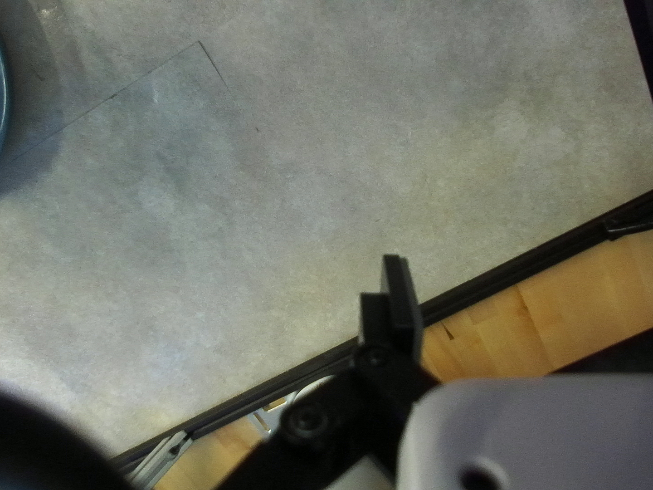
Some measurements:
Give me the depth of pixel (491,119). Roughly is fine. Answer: Pixel (491,119) sits 40 centimeters from the camera.
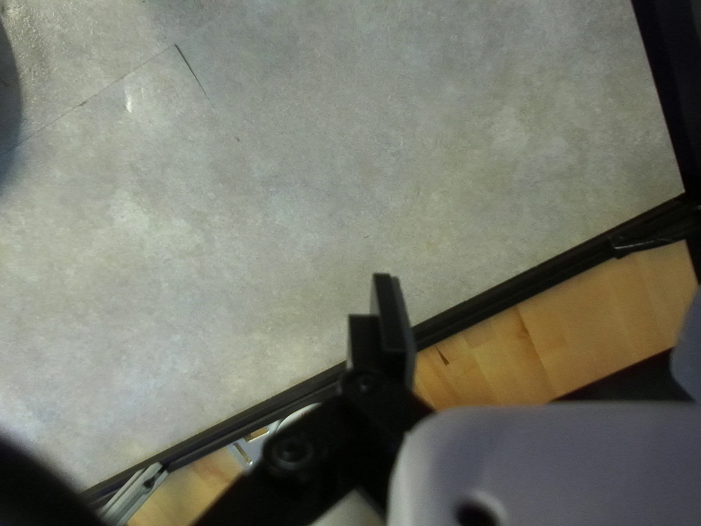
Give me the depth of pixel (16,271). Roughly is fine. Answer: Pixel (16,271) sits 41 centimeters from the camera.
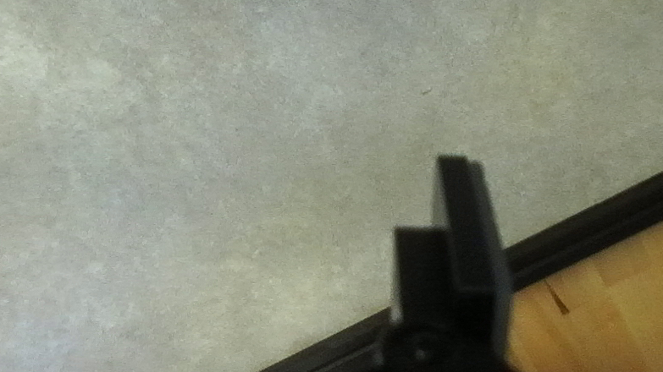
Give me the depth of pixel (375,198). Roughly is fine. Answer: Pixel (375,198) sits 46 centimeters from the camera.
